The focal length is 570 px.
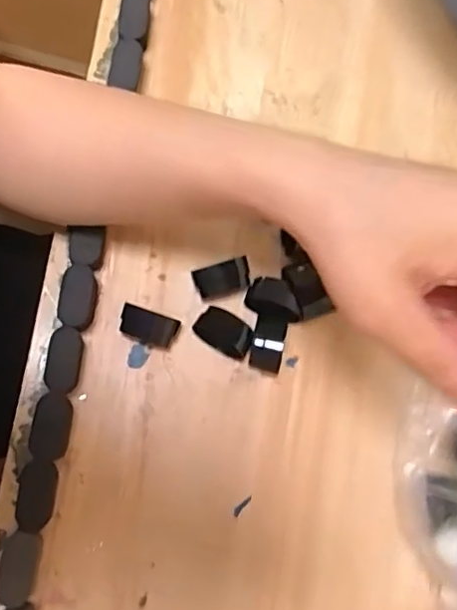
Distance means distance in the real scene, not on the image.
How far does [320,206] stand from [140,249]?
0.480 feet

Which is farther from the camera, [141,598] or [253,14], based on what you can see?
[253,14]

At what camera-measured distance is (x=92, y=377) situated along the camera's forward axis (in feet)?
1.054

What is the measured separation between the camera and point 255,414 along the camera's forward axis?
335 mm

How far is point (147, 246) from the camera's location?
34.8 cm

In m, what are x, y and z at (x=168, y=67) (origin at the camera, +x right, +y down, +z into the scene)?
(-0.042, -0.161, 0.390)

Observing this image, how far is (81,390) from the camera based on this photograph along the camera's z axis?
1.042 ft

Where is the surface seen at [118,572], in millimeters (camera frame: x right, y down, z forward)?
(-60, 147, 299)

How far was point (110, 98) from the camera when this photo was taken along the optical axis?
28.9 centimetres

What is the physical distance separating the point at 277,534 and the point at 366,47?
0.317 m

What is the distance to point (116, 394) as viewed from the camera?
0.321m

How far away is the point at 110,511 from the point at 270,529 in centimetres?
9.0

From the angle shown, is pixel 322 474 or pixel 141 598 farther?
pixel 322 474

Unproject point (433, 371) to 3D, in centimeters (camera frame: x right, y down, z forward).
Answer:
(7.6, 2.6, 22.7)

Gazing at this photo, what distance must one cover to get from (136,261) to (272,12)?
0.203 metres

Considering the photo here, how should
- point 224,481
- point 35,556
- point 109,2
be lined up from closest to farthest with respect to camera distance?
point 35,556, point 224,481, point 109,2

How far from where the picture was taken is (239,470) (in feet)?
1.064

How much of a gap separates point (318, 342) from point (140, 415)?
11.5 centimetres

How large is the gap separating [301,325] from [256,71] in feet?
0.583

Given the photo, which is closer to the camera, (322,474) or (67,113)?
(67,113)

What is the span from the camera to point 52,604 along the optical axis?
0.942 feet

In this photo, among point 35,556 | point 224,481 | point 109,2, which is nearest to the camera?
point 35,556

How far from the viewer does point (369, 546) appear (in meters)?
0.317
